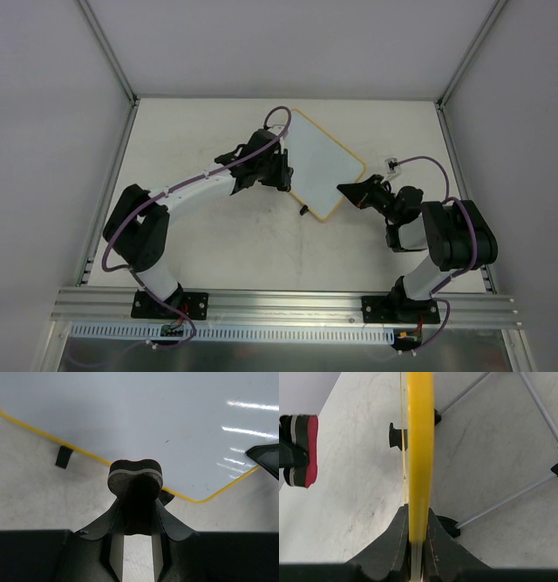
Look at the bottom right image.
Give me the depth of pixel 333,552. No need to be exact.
about 398mm
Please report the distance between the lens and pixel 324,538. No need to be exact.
about 438mm
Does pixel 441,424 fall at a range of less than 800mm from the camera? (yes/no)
yes
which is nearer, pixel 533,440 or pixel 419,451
pixel 419,451
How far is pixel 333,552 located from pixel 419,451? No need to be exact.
about 368mm
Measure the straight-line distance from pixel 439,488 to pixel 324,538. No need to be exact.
about 242mm
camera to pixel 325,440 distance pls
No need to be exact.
about 640mm
